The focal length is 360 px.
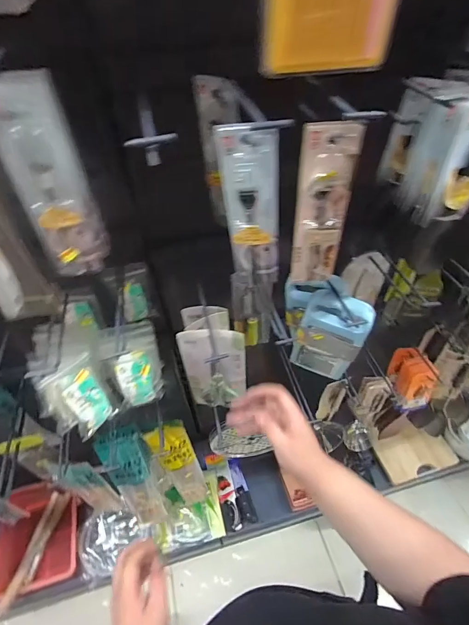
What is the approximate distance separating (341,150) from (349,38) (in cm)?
10.4

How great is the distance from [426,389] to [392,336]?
39.6 cm

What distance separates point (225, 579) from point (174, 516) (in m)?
1.10

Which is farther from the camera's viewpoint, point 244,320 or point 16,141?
point 244,320

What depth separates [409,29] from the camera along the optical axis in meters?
0.59

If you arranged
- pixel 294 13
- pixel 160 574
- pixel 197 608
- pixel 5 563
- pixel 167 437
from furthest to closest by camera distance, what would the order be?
pixel 197 608 → pixel 5 563 → pixel 167 437 → pixel 160 574 → pixel 294 13

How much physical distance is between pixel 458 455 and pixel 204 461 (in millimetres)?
987

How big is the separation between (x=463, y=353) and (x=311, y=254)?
67.4 cm

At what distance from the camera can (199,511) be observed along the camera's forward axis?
1.22 meters

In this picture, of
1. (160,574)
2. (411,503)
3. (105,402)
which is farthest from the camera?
(411,503)

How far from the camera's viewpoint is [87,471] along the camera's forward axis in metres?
0.81

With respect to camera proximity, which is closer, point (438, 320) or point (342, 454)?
point (438, 320)

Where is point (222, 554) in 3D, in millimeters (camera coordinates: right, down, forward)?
(-62, 1311, 1886)

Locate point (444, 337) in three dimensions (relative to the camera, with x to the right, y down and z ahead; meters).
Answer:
(0.597, 0.073, 0.983)

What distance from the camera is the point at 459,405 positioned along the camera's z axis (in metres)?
1.07

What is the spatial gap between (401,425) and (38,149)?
4.635 feet

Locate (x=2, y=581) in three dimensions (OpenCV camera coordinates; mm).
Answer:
(-692, 808, 1066)

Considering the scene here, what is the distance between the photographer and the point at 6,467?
2.396 ft

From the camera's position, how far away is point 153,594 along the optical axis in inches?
17.46

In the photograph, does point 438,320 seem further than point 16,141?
Yes

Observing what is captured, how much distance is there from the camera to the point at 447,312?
3.179 ft

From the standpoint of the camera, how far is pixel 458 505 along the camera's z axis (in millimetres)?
1337

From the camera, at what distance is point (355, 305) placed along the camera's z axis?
64.3 centimetres
